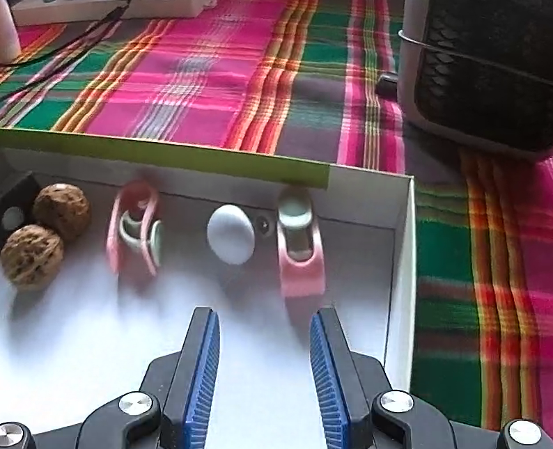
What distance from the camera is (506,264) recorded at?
0.640 ft

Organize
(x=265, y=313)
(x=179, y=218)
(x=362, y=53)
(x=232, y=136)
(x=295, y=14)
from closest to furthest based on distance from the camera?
(x=265, y=313)
(x=179, y=218)
(x=232, y=136)
(x=362, y=53)
(x=295, y=14)

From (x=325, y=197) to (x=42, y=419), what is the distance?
160 millimetres

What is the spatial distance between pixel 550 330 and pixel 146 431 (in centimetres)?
18.1

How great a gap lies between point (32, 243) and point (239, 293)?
9.5 centimetres

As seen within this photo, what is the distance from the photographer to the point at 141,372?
16.0 cm

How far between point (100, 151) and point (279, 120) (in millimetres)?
114

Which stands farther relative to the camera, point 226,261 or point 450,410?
point 226,261

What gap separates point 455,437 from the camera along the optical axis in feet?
0.24

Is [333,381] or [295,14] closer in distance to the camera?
[333,381]

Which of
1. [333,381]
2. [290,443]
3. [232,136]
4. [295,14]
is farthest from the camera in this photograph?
[295,14]

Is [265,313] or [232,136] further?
[232,136]

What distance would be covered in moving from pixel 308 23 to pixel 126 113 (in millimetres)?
206

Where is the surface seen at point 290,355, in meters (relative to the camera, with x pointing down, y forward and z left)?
(0.052, 0.165, -0.006)

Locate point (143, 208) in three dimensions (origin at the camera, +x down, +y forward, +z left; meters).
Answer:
(-0.007, 0.195, 0.063)

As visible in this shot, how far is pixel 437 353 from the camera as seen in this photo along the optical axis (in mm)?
166

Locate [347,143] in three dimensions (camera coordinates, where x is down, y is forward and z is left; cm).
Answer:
(-4.8, 25.3, -4.3)

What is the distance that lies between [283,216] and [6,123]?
239 millimetres

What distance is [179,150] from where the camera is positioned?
7.81 inches

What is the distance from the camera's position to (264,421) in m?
0.15

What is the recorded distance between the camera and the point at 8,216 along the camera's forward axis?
0.19m

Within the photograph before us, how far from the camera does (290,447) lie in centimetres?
14.1

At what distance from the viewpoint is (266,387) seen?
15.7 centimetres
